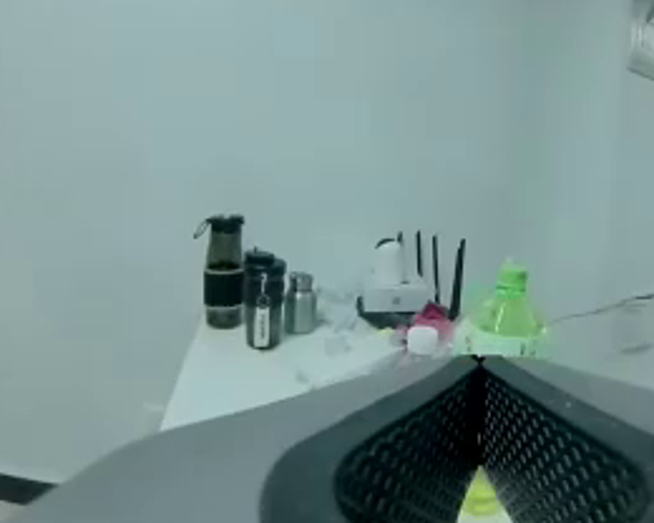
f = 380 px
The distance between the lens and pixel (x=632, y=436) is 5.6 cm.
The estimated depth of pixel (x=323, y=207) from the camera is 105.1 cm.
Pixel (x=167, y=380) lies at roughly 113.4 cm from the camera.
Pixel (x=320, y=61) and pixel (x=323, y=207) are 39.1 cm apart.
